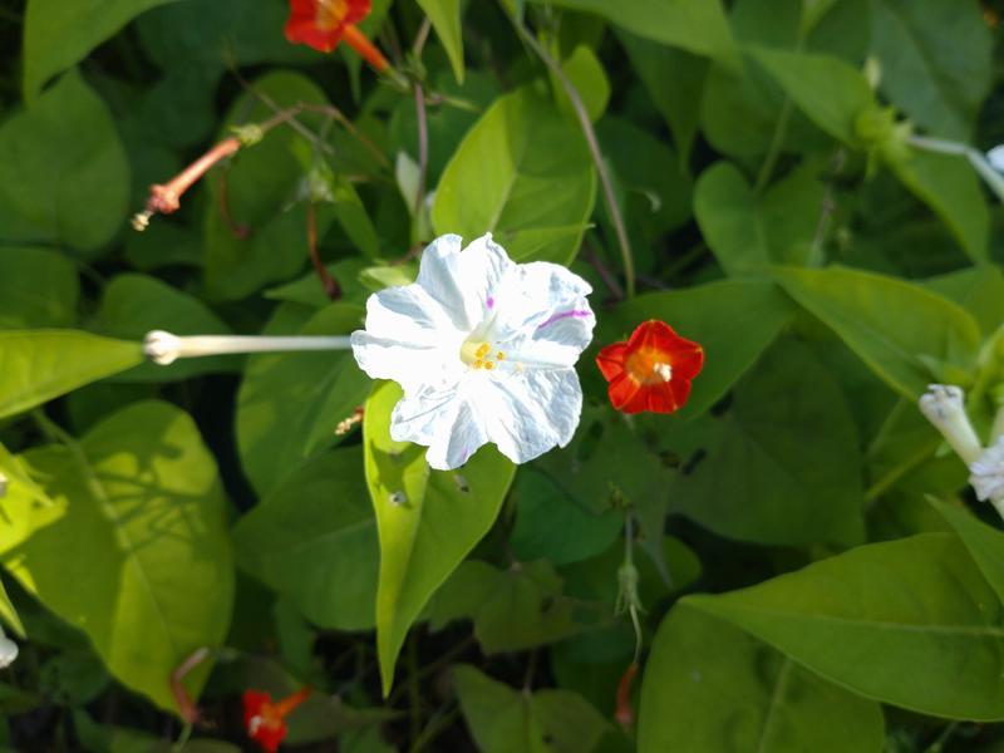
**the spot at pixel (x=68, y=188) further from lens than the white flower petal at pixel (x=408, y=339)
Reply YES or NO.**
YES

**What's the depth to the white tubular bud at pixel (x=229, y=345)?**
~0.256 m

**what is distance of the orange-red flower at pixel (x=650, y=369) to the camera**
~0.270 m

**Depth reading at the green leaf at pixel (x=421, y=518)?**
~0.263 m

**Find the distance between the orange-red flower at pixel (x=650, y=369) and the white tubular bud at pixel (x=229, y=345).**
~0.077 m

